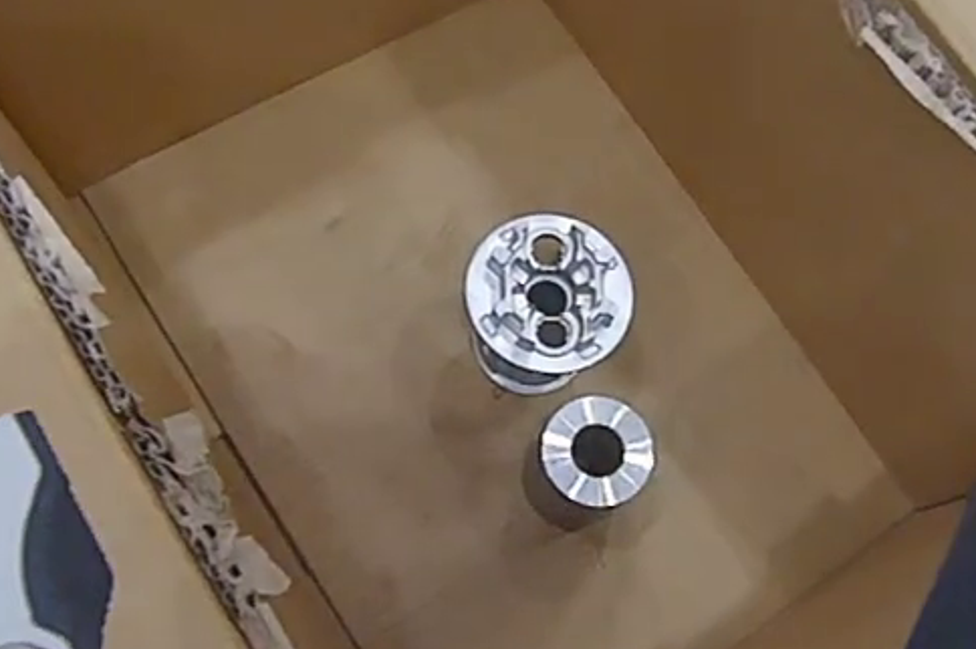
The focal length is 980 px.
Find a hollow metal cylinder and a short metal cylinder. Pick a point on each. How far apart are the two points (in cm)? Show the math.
Hollow metal cylinder: at (551, 297), depth ~ 33.3 cm
Short metal cylinder: at (587, 468), depth ~ 33.3 cm
Gap in the image plane ~ 5.9 cm
Depth gap = 33.3 - 33.3 = 0.0 cm
Distance = sqrt(gap in the image plane**2 + depth gap**2) = sqrt(5.9**2 + 0.0**2) = 5.9 cm
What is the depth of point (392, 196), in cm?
39.5
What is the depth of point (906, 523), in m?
0.373
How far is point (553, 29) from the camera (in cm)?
43.3
